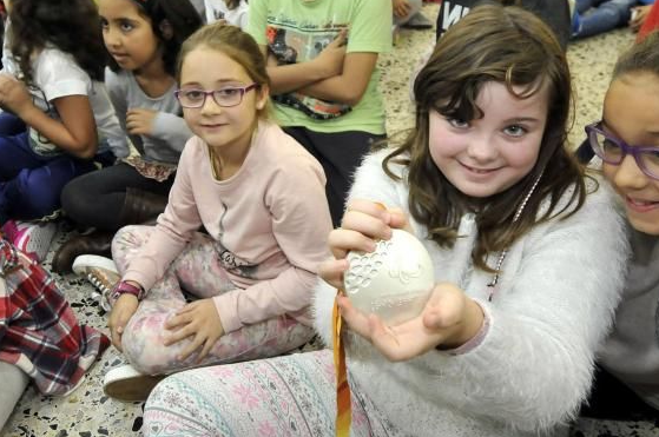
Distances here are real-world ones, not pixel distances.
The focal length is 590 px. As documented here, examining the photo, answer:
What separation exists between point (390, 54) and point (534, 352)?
2.70 m

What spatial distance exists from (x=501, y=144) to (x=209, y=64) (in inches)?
25.5

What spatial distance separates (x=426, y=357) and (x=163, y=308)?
0.78 meters

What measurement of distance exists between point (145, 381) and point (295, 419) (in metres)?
0.42

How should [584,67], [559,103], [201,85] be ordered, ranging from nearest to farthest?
[559,103] < [201,85] < [584,67]

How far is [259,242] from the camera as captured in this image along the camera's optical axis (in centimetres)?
139

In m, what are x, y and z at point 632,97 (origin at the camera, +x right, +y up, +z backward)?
(0.42, 0.17, -0.88)

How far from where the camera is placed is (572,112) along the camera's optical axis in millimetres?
1025

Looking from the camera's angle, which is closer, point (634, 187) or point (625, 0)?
point (634, 187)

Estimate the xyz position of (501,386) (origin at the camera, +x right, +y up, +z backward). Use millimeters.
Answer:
(209, -207, -815)

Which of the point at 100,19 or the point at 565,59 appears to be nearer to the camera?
the point at 565,59

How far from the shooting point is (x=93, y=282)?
5.53 ft

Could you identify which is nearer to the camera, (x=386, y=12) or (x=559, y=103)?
(x=559, y=103)

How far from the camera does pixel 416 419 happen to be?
1058 mm

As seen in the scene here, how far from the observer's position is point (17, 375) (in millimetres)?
1282

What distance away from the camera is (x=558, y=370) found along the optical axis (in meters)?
0.84

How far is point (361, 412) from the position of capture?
1.15 metres

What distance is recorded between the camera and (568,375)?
0.85 metres

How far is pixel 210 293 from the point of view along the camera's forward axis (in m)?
1.57

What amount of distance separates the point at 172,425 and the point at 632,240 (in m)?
0.85

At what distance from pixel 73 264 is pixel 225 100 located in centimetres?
83

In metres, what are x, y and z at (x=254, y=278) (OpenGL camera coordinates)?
(-0.19, -0.14, -1.46)

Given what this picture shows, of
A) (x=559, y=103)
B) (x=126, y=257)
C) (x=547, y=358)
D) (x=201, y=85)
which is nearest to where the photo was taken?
(x=547, y=358)
